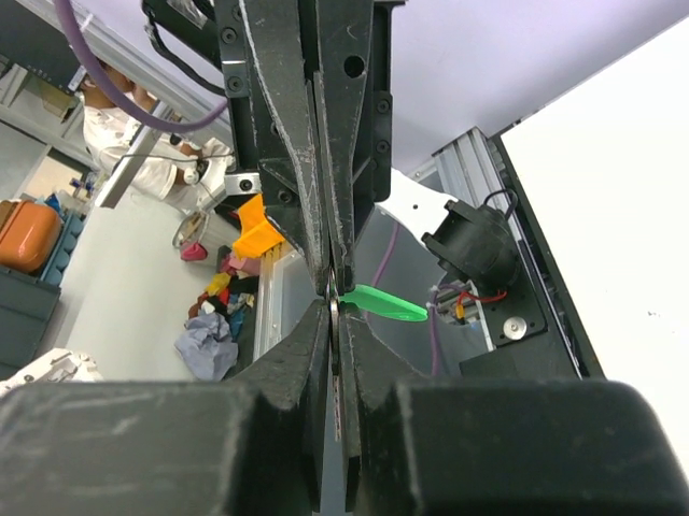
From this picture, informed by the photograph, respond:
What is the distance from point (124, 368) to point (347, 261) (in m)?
2.319

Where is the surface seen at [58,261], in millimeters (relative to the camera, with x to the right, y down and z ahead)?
(-1432, 26, 2119)

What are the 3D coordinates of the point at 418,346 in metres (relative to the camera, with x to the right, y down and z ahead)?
(0.112, 0.132, 0.622)

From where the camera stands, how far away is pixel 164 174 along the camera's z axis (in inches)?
56.15

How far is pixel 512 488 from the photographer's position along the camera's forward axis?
2.9 centimetres

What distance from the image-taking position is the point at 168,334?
236.2cm

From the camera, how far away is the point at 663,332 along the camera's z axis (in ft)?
1.393

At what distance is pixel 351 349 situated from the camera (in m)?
0.098

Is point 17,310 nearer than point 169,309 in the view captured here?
Yes

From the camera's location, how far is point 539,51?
63.2 centimetres

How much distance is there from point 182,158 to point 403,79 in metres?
0.898

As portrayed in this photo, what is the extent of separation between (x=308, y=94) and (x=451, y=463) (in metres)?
0.147

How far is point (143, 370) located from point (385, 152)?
2.319m

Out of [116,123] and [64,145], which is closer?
[116,123]

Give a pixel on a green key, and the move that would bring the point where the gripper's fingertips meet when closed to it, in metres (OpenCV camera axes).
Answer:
[385,304], offset (0.018, -0.002, -0.003)

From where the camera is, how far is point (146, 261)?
8.139ft

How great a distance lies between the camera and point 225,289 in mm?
2527

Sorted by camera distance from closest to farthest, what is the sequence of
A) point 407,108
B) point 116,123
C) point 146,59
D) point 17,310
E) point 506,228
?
point 506,228 < point 146,59 < point 407,108 < point 116,123 < point 17,310
